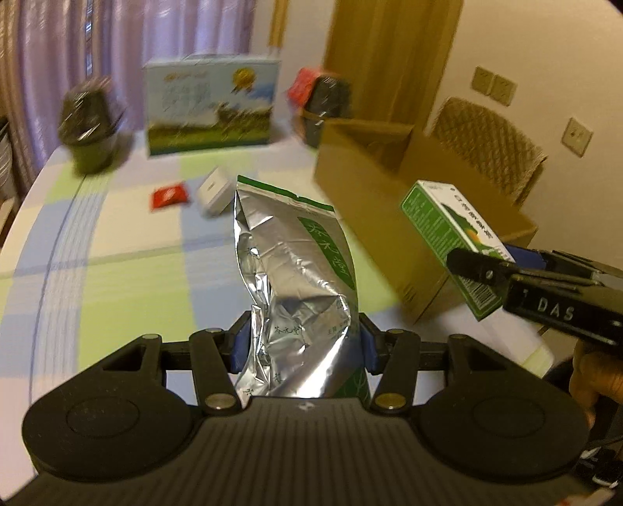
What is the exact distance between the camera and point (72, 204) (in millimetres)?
390

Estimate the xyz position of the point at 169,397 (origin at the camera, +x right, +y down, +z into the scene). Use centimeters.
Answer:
(-3.2, 3.5, 5.7)

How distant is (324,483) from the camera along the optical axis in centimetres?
3.8

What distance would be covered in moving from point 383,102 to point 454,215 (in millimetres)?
836

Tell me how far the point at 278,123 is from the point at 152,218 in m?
0.488

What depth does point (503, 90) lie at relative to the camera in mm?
675

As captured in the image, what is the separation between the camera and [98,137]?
41.1cm

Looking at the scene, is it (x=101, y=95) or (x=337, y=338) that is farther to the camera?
(x=101, y=95)

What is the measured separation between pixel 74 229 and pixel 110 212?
0.227ft

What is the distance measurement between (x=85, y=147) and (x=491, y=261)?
61.3 cm

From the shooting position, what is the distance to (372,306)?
13.93 inches

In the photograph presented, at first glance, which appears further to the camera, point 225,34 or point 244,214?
point 225,34

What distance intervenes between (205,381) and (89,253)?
0.385m

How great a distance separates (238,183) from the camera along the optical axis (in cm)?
17.0

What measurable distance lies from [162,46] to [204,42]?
0.210 metres

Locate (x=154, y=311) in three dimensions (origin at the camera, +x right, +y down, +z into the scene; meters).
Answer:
(-0.172, 0.073, 0.294)

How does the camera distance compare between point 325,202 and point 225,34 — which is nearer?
point 325,202

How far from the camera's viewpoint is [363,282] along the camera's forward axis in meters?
0.383

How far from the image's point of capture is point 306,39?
75.0 centimetres

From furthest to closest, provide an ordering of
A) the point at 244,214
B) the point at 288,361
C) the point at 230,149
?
1. the point at 230,149
2. the point at 244,214
3. the point at 288,361

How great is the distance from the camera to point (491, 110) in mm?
710

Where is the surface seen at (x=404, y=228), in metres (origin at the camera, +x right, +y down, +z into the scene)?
(0.117, -0.024, 0.332)

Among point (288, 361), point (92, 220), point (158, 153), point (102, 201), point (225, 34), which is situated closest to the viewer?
point (288, 361)
